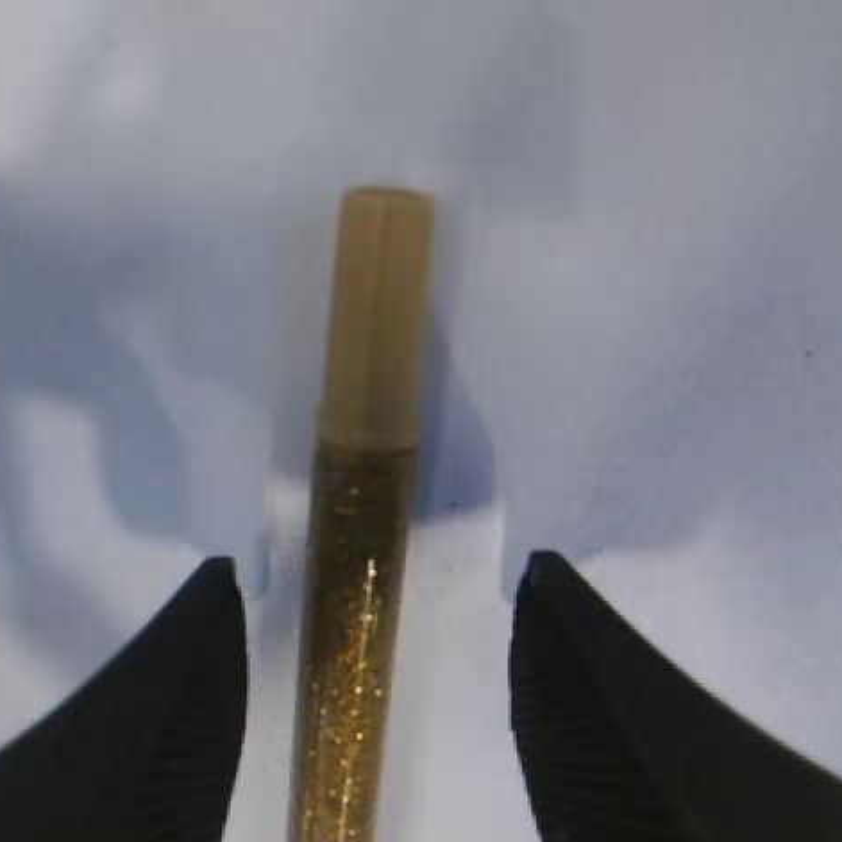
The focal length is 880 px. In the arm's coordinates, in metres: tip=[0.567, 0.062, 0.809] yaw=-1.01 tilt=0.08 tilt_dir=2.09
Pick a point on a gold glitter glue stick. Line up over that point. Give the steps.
Gold glitter glue stick: pixel (351, 664)
Going straight down, the gripper lands at: (372, 579)
Gap right in the picture ≈ -0.003 m
Gap up in the picture ≈ -0.012 m
Picture right, in the arm's axes = (cos(yaw), sin(yaw)) = (cos(-1.01), sin(-1.01)) = (0.532, -0.847)
Picture up, in the arm's axes = (-sin(yaw), cos(yaw)) = (0.847, 0.532)
Move = gap right × picture right + gap up × picture up = -0.003 × (0.532, -0.847) + (-0.012) × (0.847, 0.532) = (-0.012, -0.004) m
Goal = tip + move = (0.567, 0.062) + (-0.012, -0.004) = (0.555, 0.058) m
Length of the move = √((-0.012)² + (-0.004)²) = 0.013 m
Lined up already (within 0.02 m)? 0.013 < 0.02, so yes
